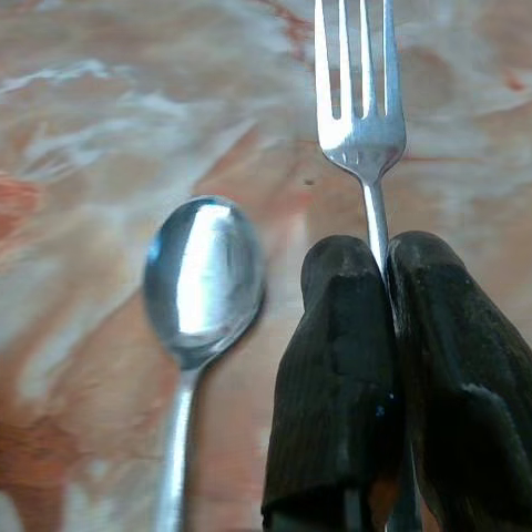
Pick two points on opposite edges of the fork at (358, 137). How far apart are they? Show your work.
Physical size ≈ 2.6 cm
Endpoints: (319, 139), (404, 135)
Size in the image = sqrt((404 - 319)^2 + (139 - 135)^2) = 85 px
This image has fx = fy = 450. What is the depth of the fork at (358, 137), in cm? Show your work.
Distance from the camera = focal length * physical size / size in the image = 450 * 2.6 / 85 = 13.8 cm
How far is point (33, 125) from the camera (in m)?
0.221
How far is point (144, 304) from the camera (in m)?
0.156
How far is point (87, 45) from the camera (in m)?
0.269
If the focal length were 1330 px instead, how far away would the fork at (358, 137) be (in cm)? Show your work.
Distance from the camera = focal length * physical size / size in the image = 1330 * 2.6 / 85 = 40.7 cm
